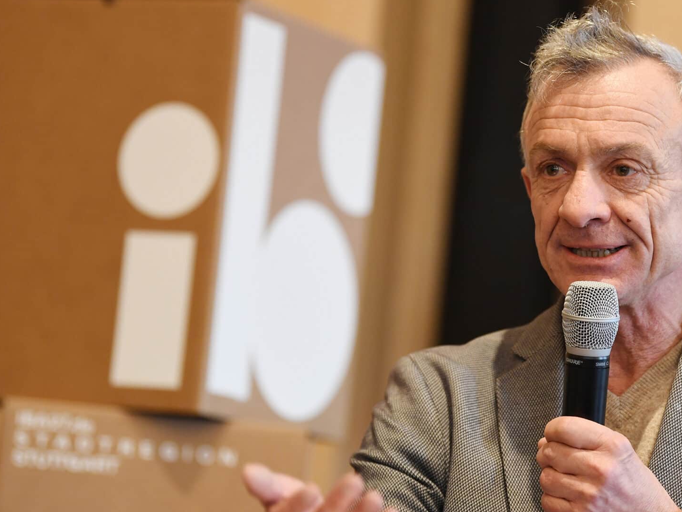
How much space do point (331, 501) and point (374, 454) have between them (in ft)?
2.84

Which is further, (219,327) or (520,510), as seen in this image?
(219,327)

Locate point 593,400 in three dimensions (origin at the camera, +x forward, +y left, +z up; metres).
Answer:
(2.58, -0.30, -0.17)

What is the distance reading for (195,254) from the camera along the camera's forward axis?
454 cm

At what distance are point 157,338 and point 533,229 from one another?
7.77 feet

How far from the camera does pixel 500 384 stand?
3324 mm

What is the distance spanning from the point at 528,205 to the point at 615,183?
11.9 ft

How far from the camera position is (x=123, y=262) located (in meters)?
4.58

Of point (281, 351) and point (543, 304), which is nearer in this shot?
point (281, 351)

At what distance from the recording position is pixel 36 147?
4.74 meters

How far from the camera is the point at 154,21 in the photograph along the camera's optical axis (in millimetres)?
4681

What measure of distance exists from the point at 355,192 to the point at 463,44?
1804 millimetres

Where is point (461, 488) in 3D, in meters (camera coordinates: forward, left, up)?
(3.11, -0.17, -0.34)

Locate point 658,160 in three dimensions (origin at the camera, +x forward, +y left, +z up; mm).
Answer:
(3104, -462, 138)

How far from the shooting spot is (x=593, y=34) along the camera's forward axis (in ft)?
10.8

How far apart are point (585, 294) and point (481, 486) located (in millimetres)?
519

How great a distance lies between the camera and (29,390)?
15.2ft

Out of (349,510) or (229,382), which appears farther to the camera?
(229,382)

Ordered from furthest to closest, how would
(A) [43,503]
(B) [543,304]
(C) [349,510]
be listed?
1. (B) [543,304]
2. (A) [43,503]
3. (C) [349,510]

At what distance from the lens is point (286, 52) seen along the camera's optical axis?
4.86 m

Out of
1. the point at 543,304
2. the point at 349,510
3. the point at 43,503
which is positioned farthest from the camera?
the point at 543,304

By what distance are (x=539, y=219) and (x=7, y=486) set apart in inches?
67.5

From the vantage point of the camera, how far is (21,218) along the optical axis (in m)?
4.71
